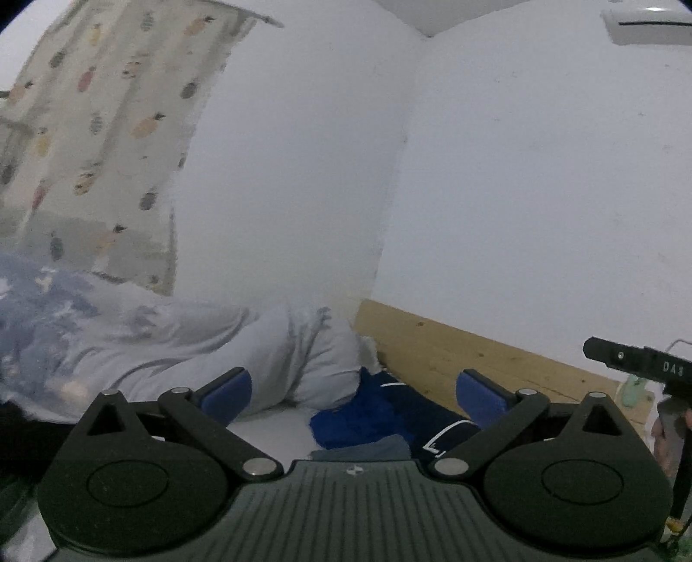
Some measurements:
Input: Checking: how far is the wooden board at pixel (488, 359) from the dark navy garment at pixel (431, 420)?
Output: 29.7 centimeters.
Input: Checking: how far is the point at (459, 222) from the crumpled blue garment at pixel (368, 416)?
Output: 84.7 centimeters.
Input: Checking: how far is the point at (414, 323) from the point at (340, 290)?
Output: 42.8 centimeters.
